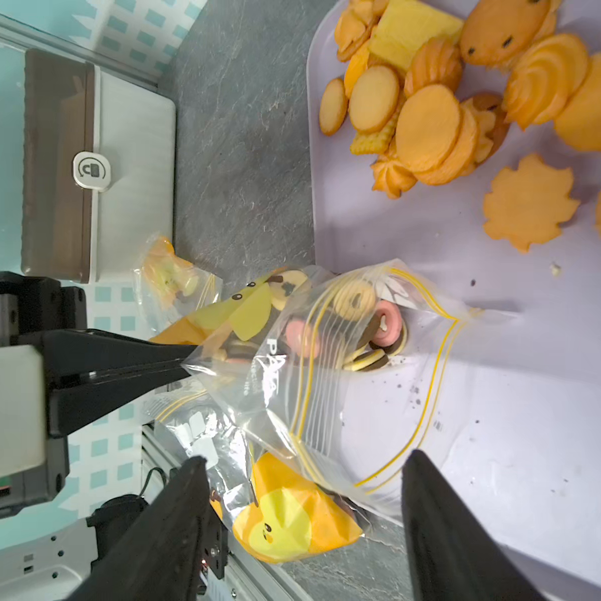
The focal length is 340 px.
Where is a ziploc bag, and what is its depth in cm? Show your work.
Pixel: (367, 339)
Endpoints: (266, 323), (462, 427)
Span in the image = √((462 − 266)² + (427 − 323)²) = 222 px
Real span ≈ 13.7 cm
Depth = focal length × real span / span in the image = 340 × 13.7 / 222 = 21.0 cm
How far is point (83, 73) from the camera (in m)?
0.52
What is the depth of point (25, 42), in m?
0.64
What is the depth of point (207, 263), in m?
0.52
